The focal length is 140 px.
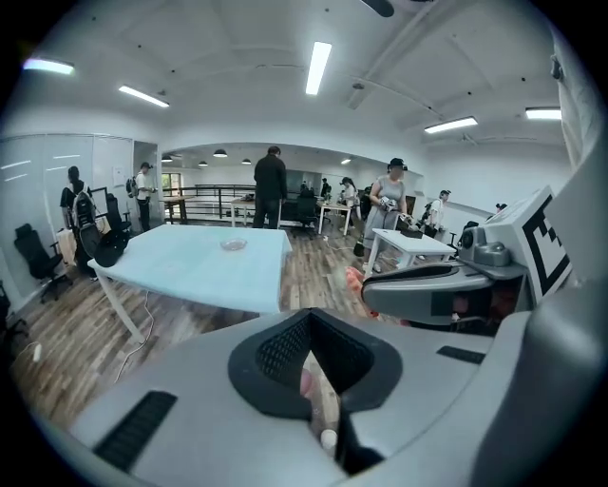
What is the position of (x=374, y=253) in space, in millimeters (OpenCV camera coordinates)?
(854, 142, 1678)

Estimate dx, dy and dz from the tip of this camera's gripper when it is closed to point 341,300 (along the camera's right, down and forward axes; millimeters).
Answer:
(387, 590, 1393)

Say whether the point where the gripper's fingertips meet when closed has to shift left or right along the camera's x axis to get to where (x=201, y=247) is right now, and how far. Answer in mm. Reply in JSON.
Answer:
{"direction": "left", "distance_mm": 624}

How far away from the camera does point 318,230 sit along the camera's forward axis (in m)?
3.597

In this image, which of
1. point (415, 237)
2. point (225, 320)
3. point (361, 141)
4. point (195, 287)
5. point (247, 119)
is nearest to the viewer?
point (195, 287)

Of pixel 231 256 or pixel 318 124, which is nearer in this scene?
pixel 231 256

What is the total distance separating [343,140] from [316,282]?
3.498 m

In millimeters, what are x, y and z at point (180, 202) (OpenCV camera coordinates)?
(-3238, -1029, 2936)

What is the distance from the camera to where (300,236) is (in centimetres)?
324.7

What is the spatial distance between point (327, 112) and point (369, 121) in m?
1.145

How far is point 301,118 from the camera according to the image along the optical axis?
285.1 centimetres

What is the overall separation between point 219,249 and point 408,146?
5.163m

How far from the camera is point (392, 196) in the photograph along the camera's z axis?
1643 mm

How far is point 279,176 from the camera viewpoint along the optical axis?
2.102 metres

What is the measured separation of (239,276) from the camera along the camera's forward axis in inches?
22.23

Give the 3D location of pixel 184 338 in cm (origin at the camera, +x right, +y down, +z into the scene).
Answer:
(-99.9, 79.5, 84.3)

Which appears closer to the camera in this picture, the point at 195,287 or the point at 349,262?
the point at 195,287

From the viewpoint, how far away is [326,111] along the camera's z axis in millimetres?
2813

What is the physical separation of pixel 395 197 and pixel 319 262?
1.437m

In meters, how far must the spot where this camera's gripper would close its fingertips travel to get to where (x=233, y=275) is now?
0.559

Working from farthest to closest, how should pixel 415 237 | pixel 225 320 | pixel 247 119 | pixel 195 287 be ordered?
pixel 247 119
pixel 415 237
pixel 225 320
pixel 195 287

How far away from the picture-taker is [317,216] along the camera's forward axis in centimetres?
382.4

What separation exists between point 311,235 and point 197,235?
2634 mm

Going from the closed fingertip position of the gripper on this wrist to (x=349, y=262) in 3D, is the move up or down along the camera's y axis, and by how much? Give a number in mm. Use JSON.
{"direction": "down", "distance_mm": 286}

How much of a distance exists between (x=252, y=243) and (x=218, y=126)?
3841 millimetres

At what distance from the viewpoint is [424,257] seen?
277.7cm
